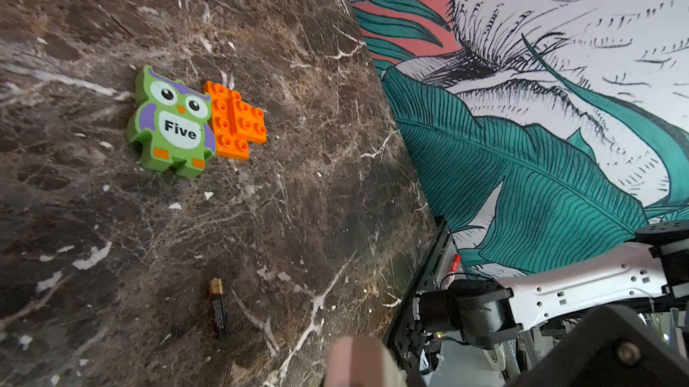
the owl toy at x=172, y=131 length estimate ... 7.0 centimeters
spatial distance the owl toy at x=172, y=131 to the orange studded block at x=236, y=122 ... 5.8 centimeters
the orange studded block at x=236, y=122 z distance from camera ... 25.8 centimeters
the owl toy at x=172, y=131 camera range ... 21.1 centimeters
